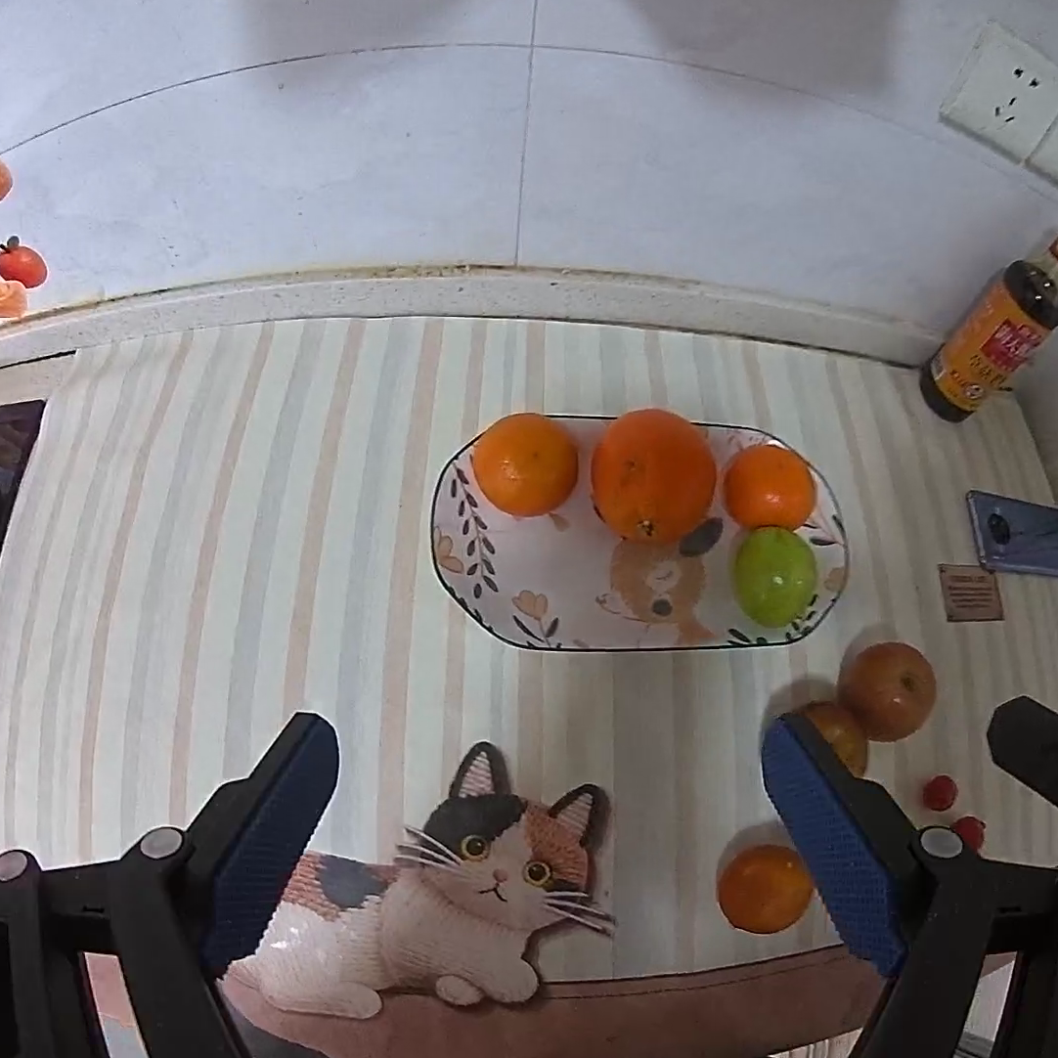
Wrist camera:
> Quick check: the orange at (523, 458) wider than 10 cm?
no
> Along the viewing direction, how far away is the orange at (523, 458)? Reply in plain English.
The depth is 34.4 cm.
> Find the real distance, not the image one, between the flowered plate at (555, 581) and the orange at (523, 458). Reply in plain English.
Best guess: 8.0 cm.
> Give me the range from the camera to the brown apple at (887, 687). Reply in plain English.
31.7 cm from the camera.
